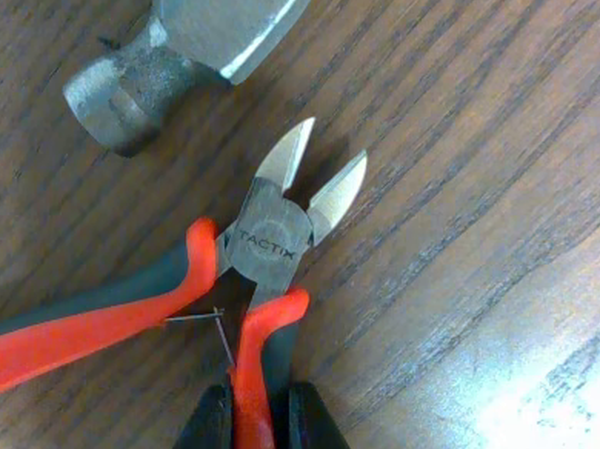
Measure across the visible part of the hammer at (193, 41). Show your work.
Real size ≈ 1.7 cm
Endpoints: (153, 6), (240, 81)
Size in pixels = √((240 - 153)² + (81 - 6)²) = 115 px
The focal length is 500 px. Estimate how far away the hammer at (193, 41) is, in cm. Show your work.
Distance = focal length × real size / size in pixels = 500 × 1.7 / 115 = 7.4 cm
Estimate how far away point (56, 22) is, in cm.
9.2
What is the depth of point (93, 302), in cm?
9.4
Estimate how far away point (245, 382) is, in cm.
8.6
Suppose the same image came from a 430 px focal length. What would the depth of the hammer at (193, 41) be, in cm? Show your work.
Distance = focal length × real size / size in pixels = 430 × 1.7 / 115 = 6.4 cm
